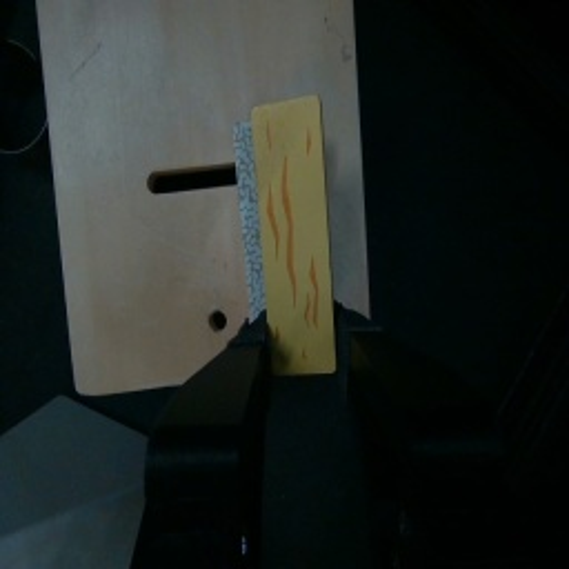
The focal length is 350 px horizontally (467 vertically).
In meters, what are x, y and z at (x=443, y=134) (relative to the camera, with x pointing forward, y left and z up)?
(0.292, -0.134, 0.096)

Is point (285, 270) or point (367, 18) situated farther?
point (367, 18)

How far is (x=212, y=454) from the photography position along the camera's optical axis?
0.236 feet

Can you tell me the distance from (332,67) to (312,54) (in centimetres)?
1.1

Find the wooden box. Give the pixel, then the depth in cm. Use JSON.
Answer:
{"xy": [145, 201], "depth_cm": 16.5}

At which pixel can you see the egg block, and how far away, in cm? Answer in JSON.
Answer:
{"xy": [294, 212], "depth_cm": 11.9}

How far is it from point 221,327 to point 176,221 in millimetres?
44

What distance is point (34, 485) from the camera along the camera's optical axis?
191mm

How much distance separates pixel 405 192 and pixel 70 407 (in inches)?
11.63

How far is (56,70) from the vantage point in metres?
0.160

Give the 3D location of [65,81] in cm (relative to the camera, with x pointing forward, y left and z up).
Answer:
(16.0, 10.1, 7.1)

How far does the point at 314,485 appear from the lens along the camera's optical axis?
297 millimetres

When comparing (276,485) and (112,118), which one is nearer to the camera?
(112,118)

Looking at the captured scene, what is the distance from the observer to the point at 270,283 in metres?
0.123

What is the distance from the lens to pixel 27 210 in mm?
263

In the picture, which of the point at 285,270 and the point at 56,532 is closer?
the point at 285,270

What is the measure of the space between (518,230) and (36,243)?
0.392 metres

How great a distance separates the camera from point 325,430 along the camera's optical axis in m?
0.295

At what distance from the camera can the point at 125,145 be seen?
0.163m
